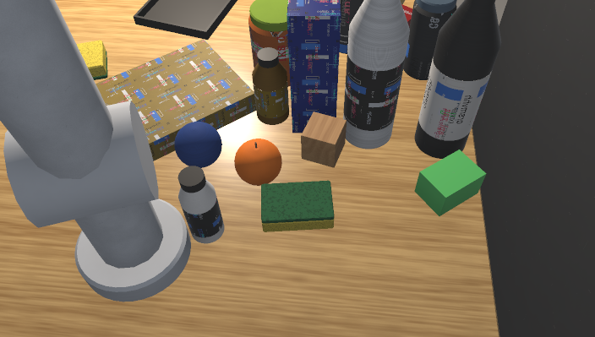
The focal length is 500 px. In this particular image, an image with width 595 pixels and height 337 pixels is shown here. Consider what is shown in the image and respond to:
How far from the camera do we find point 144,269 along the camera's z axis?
0.60 m

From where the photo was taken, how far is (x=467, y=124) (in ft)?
2.26

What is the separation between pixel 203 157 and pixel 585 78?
0.63 m

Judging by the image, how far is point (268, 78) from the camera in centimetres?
72.4

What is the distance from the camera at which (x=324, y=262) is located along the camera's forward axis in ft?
2.09

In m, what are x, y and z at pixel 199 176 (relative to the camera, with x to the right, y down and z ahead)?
(-0.113, 0.010, 0.581)

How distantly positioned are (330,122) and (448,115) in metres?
0.16

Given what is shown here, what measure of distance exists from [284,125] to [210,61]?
6.69 inches

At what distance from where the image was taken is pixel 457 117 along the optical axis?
672mm

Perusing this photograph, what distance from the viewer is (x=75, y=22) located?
3.197 feet

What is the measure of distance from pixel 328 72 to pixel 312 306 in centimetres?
30.8

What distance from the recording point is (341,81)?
2.791 ft

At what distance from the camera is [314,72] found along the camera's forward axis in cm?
68.3

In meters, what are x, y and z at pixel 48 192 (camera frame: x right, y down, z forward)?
(-0.225, 0.022, 0.459)

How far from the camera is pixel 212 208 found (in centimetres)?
61.2

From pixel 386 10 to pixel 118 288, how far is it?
450mm

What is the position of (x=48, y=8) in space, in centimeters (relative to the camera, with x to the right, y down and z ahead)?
(-17.1, -11.0, 35.0)
